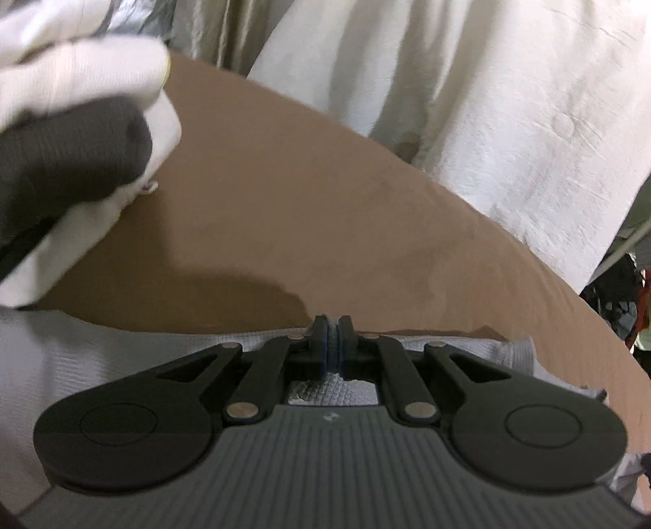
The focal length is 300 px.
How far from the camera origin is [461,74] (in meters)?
0.368

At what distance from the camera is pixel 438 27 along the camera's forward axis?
1.171 ft

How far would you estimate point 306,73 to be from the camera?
0.540 metres

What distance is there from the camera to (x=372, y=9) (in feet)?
1.321

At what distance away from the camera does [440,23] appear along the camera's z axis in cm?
35.0

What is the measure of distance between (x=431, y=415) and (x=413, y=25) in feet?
1.817

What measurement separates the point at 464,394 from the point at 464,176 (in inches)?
19.59

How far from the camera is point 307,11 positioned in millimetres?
455

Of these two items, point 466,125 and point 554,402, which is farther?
point 466,125

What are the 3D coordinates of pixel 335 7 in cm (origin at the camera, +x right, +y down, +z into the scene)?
(0.7, -51.4, 43.6)

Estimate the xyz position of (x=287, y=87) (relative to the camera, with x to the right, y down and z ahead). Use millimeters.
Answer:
(-94, -388, 567)

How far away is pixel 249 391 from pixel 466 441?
0.172 feet

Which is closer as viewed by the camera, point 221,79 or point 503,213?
point 221,79

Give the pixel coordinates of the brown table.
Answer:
[326, 204]

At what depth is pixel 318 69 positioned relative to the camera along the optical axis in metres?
0.527

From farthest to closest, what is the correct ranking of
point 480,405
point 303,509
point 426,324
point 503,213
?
point 503,213
point 426,324
point 480,405
point 303,509

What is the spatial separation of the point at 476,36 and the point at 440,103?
0.468 feet

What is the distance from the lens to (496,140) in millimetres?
430
